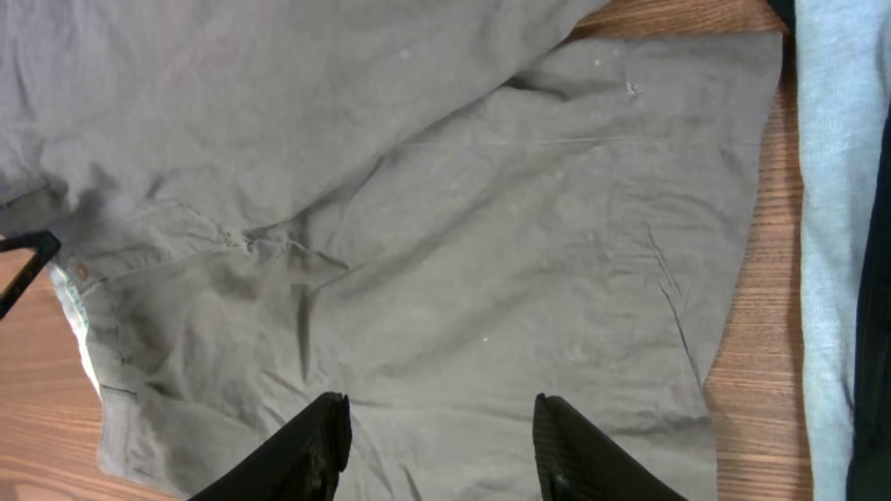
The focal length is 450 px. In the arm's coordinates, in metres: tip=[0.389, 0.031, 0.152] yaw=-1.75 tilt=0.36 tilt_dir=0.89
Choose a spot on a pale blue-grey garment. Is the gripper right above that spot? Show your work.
Pale blue-grey garment: at (842, 27)
Where the gripper would land: (536, 240)
Gap right in the image ≈ 0.111 m
Gap up in the image ≈ 0.097 m
Image right, in the arm's axes = (cos(yaw), sin(yaw)) = (cos(-1.75), sin(-1.75)) = (-0.178, -0.984)
Image up, in the arm's axes = (-sin(yaw), cos(yaw)) = (0.984, -0.178)
Move = gap right * image right + gap up * image up = 0.111 * (-0.178, -0.984) + 0.097 * (0.984, -0.178) = (0.076, -0.126) m
Target = tip + move = (0.389, 0.031) + (0.076, -0.126) = (0.465, -0.095) m
Distance to move = sqrt(0.076^2 + (-0.126)^2) = 0.147 m
Lined up (within 0.02 m)? 0.147 >= 0.02, so no
